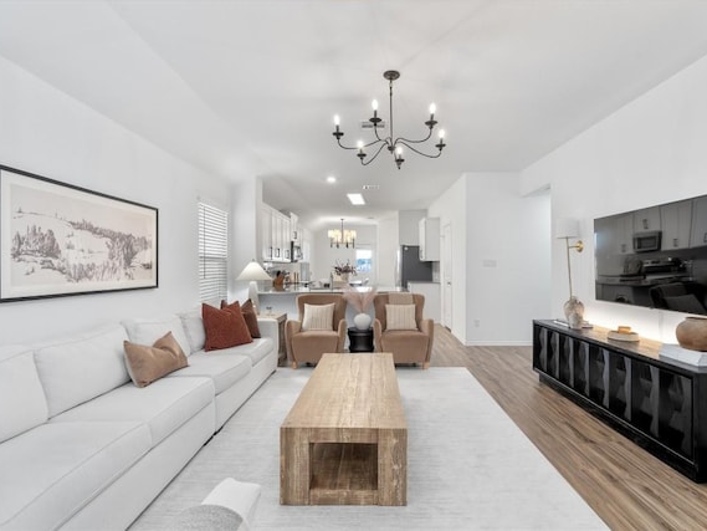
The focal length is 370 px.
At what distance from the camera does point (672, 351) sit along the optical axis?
2394 millimetres

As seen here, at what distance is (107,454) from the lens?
1745 mm

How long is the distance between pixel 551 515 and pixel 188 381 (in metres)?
2.38

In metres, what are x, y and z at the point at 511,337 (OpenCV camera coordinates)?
(2.50, 1.14, 5.80)

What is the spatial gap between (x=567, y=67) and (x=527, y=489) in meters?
2.91

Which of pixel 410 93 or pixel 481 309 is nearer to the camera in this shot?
pixel 410 93

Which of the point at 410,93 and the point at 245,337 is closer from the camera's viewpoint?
the point at 410,93

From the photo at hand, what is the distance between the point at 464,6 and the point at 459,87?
99 cm

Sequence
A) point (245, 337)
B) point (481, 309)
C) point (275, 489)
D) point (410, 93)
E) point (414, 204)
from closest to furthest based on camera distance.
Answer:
point (275, 489)
point (410, 93)
point (245, 337)
point (481, 309)
point (414, 204)

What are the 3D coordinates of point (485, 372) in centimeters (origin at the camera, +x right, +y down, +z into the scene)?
(160, 129, 445)

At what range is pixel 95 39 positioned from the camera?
89.7 inches

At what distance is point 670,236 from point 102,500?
383 centimetres

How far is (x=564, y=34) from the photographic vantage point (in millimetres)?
2345

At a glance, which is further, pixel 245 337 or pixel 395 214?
pixel 395 214

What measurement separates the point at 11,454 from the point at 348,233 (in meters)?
7.92

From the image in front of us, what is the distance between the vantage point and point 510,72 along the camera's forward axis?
111 inches

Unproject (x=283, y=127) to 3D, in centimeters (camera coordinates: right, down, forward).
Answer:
(-72, -144, 395)

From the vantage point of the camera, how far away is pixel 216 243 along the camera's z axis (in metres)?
5.37

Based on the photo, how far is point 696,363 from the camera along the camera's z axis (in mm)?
2211

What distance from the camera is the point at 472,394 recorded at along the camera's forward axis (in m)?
3.68

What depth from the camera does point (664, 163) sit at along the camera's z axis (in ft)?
9.57

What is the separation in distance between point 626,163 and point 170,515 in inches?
171

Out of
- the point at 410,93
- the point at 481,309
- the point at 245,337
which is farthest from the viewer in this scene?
the point at 481,309
